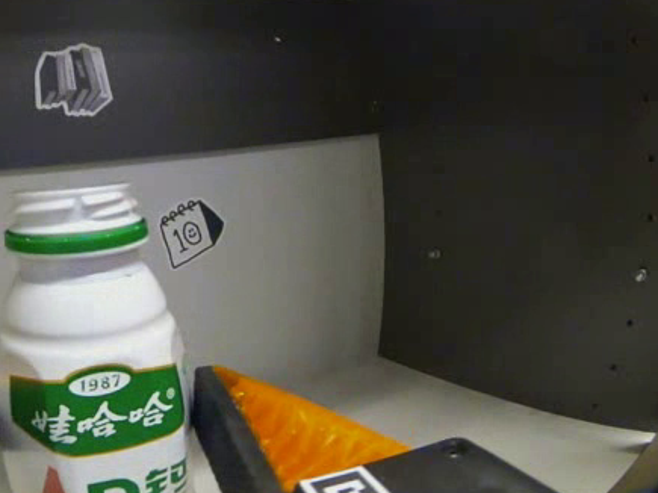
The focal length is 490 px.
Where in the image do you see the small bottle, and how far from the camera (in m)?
(94, 395), 0.104 m

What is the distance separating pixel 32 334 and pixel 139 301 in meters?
0.028

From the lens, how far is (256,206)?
0.296 metres

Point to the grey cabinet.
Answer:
(533,123)

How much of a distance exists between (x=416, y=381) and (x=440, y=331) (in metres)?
0.049

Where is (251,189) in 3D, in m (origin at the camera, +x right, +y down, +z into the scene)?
(-0.047, -0.039, 0.291)

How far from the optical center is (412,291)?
38.1 cm

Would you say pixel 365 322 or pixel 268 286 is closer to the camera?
pixel 268 286

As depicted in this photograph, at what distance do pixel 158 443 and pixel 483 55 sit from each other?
28.7 centimetres

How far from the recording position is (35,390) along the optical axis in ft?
0.324

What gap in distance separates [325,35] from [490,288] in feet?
0.732

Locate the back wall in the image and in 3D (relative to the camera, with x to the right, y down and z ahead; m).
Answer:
(276, 274), at (-0.034, 0.020, 0.318)

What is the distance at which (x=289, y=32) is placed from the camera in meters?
0.288

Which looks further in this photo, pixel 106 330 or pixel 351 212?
pixel 351 212

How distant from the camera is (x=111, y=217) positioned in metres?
0.104

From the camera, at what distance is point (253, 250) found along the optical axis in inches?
11.90

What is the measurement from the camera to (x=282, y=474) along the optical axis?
105 millimetres

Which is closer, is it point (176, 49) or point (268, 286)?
point (176, 49)

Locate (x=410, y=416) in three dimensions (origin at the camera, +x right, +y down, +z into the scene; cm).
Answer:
(7.1, 13.4, 32.6)

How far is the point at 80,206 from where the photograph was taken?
0.326 ft
